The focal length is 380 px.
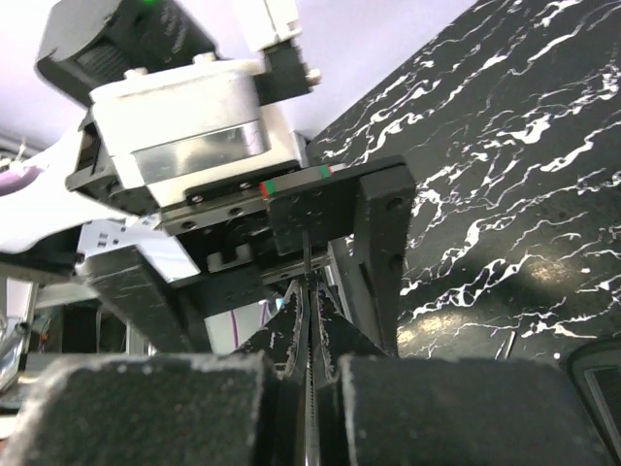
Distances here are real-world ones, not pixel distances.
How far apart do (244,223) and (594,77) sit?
45.1 cm

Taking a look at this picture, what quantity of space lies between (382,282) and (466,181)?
364 millimetres

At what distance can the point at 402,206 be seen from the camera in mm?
157

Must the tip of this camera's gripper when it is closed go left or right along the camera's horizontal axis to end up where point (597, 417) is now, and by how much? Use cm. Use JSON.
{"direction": "right", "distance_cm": 2.4}

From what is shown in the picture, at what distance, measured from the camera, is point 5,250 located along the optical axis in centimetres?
36.1

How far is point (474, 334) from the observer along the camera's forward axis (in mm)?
435

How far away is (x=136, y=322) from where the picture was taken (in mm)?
157

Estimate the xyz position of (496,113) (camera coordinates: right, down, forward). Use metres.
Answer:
(0.234, -0.159, 0.485)

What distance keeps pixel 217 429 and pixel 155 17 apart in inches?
6.87

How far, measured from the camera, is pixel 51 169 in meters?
0.273

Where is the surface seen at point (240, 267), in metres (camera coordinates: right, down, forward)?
(-0.037, 0.015, 0.192)

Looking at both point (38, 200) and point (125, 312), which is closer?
point (125, 312)

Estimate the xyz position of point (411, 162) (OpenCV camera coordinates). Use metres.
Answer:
(0.142, -0.108, 0.553)

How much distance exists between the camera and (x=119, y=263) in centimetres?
14.0

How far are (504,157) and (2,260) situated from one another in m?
0.558

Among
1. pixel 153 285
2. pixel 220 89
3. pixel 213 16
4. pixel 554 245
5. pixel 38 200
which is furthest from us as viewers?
pixel 213 16

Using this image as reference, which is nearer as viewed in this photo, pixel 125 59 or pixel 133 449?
pixel 133 449

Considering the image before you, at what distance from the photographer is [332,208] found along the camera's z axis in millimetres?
167

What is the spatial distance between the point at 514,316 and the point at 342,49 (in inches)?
18.67

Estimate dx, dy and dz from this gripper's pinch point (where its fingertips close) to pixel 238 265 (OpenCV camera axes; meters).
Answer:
(-0.037, -0.005, 0.043)

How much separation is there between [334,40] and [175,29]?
1.622 ft

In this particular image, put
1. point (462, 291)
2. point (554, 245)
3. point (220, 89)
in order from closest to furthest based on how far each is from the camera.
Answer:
point (220, 89) < point (554, 245) < point (462, 291)

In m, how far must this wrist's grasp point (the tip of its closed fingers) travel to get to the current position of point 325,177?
0.045

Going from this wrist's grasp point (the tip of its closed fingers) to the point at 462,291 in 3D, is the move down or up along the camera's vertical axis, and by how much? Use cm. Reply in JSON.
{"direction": "down", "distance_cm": 4.7}

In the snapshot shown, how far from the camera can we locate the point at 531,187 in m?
0.434

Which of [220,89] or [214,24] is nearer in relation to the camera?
[220,89]

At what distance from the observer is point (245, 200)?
0.158m
